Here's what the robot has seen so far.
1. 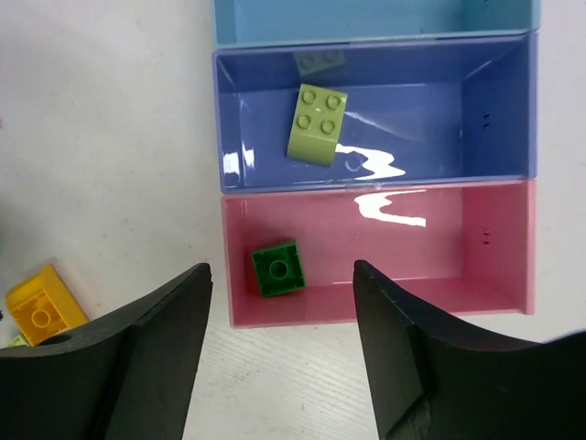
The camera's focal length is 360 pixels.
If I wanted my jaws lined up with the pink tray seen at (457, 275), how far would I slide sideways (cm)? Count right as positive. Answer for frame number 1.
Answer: +12.6
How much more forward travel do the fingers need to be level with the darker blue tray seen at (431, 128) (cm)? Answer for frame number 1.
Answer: 13.5
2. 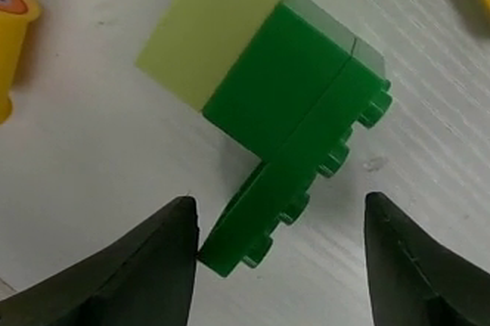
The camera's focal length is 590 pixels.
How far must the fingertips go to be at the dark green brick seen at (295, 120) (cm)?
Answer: 2.9
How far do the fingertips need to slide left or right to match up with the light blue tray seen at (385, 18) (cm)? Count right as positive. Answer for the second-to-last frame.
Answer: +6.9
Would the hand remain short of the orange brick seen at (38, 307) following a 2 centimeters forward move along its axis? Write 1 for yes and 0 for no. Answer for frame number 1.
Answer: 1
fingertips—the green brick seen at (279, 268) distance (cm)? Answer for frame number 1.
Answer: 9.9
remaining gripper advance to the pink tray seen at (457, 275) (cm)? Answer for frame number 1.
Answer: 5.9
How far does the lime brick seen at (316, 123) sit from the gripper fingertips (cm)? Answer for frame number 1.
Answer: 12.1
